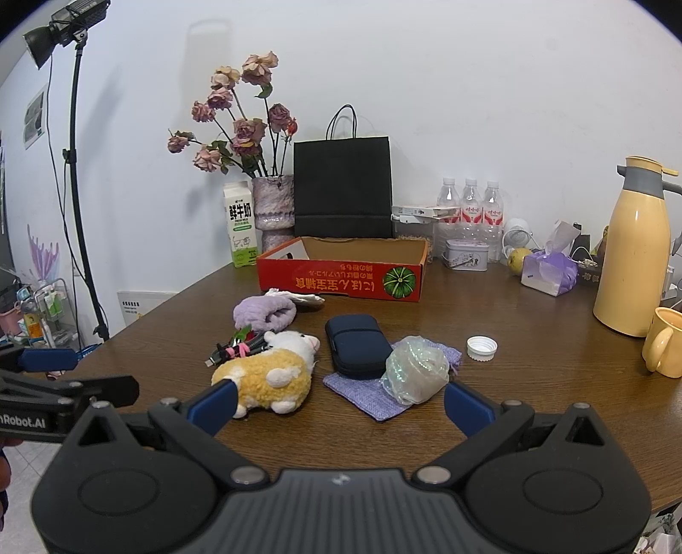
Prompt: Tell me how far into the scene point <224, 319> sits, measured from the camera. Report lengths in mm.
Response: 523 millimeters.

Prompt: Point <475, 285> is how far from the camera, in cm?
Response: Estimated at 62.9 centimeters.

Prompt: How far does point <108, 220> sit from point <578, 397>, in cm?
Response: It comes to 161.4 centimeters.

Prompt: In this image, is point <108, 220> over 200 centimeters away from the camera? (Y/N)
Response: N.

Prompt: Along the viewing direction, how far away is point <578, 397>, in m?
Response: It's about 0.285 meters away.

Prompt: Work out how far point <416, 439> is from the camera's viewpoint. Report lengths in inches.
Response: Estimated at 10.6 inches.

